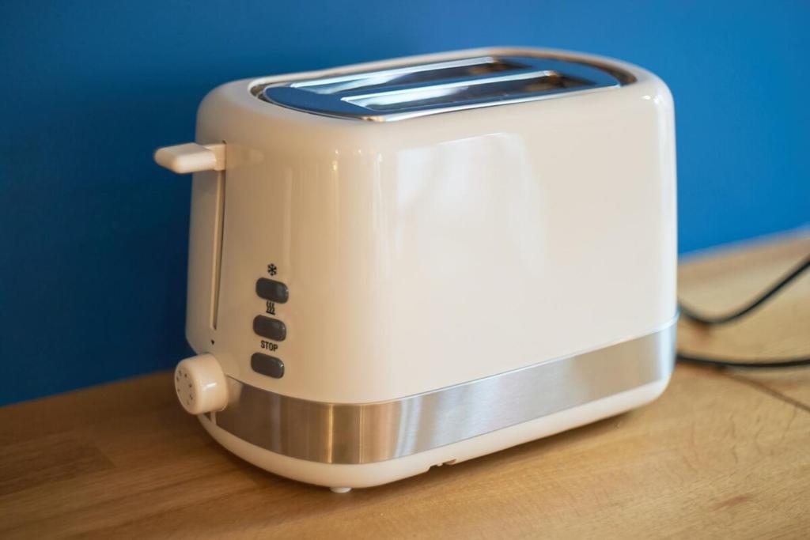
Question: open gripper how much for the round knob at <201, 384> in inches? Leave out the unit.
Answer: 1.2

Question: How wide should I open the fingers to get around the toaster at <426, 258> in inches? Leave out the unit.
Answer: 10.1

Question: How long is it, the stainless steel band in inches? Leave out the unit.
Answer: 9.1

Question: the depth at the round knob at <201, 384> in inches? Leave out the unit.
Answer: 32.9

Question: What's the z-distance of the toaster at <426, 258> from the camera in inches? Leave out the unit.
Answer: 31.9

